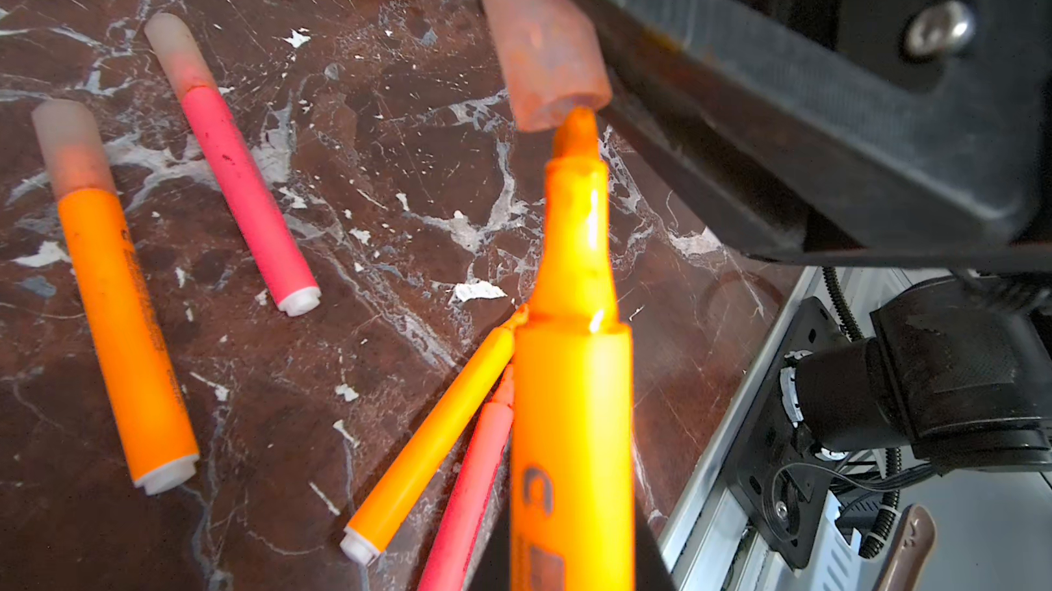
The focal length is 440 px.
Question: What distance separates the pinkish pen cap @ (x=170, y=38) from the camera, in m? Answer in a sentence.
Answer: The camera sees the pinkish pen cap @ (x=170, y=38) at a depth of 0.187 metres.

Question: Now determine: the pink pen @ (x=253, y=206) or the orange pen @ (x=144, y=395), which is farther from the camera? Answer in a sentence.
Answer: Of the two, the pink pen @ (x=253, y=206) and the orange pen @ (x=144, y=395), the farther is the pink pen.

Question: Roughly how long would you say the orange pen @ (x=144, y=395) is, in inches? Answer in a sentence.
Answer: The longest visible dimension of the orange pen @ (x=144, y=395) is 5.3 inches.

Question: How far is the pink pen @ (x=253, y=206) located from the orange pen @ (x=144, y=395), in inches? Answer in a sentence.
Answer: Measured in 3D, the distance from the pink pen @ (x=253, y=206) to the orange pen @ (x=144, y=395) is 2.8 inches.

